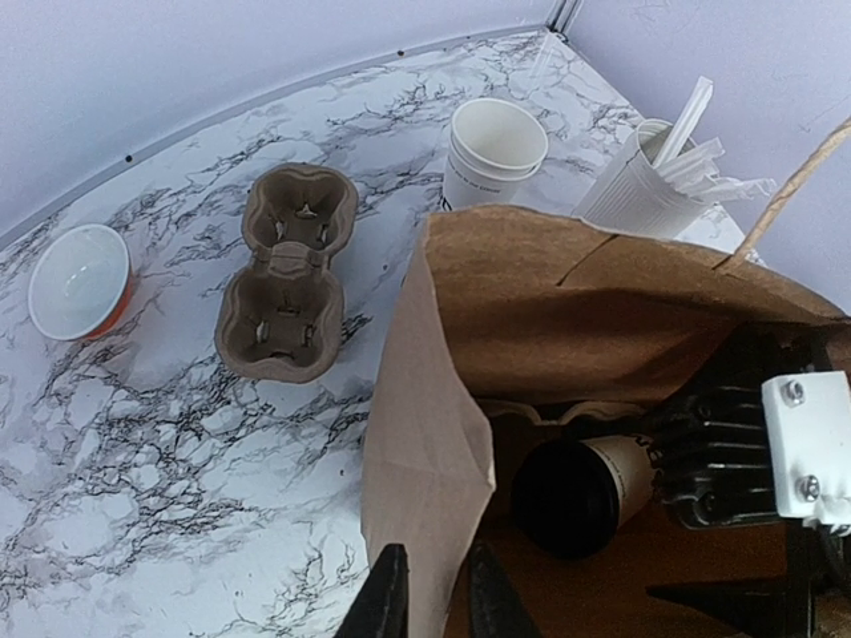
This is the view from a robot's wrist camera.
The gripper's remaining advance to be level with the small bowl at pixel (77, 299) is 26.3 centimetres.
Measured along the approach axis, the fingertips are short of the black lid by 14.2 centimetres.
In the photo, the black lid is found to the right of the gripper.
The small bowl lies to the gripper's left.
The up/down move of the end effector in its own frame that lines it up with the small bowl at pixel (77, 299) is 3.2 centimetres down.
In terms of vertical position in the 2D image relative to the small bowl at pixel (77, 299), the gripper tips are further down.
